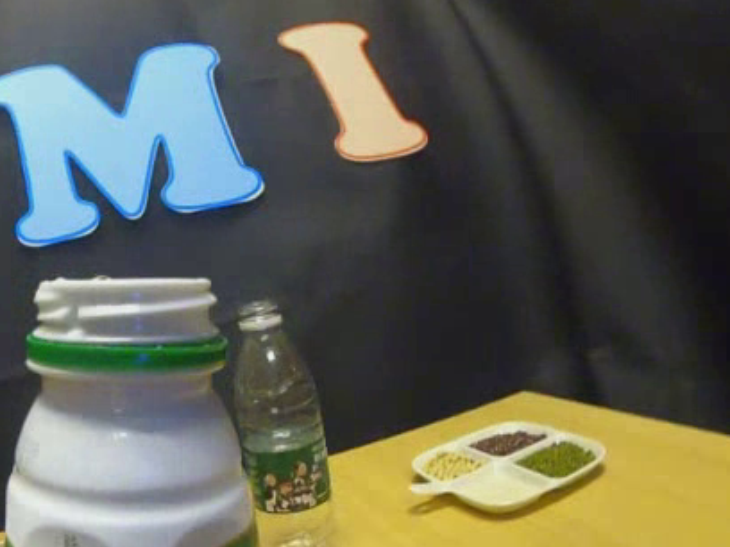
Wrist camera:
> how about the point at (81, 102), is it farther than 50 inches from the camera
No
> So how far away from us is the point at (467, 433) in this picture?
Approx. 25.6 inches
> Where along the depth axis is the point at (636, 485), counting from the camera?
Approx. 17.2 inches
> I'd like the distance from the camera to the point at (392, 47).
Approx. 40.5 inches
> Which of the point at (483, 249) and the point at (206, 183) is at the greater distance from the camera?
The point at (483, 249)
